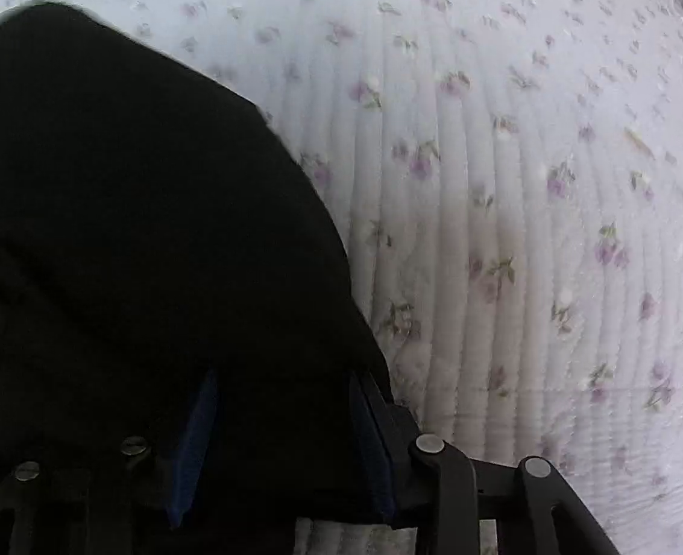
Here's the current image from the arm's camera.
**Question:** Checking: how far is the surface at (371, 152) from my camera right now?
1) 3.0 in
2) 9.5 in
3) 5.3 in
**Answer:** 3) 5.3 in

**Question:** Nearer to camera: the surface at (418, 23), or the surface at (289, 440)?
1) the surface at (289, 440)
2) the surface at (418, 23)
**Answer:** 1) the surface at (289, 440)

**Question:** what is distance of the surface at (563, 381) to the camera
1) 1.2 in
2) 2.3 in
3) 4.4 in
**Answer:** 3) 4.4 in

